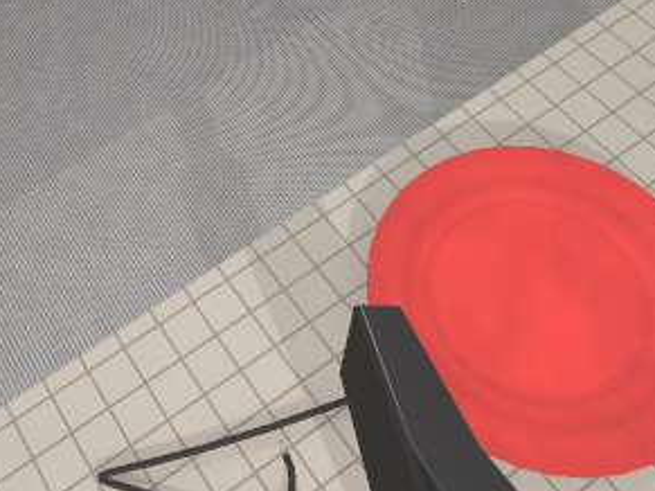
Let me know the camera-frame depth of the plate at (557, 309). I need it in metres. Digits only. 0.435
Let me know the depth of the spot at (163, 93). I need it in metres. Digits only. 1.530
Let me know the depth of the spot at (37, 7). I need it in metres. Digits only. 1.590
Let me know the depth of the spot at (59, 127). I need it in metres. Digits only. 1.445
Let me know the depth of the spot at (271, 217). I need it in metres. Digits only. 1.431
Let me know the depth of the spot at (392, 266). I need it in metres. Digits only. 0.420
